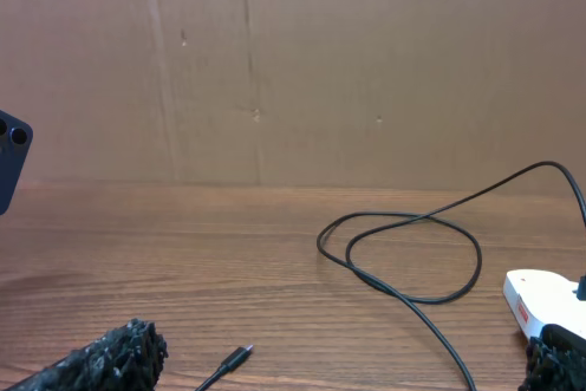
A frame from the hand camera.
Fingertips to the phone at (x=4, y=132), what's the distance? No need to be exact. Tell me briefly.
About 13 in from the phone at (x=4, y=132).
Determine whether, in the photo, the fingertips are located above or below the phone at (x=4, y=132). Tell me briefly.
The fingertips appear below the phone at (x=4, y=132) in the photo.
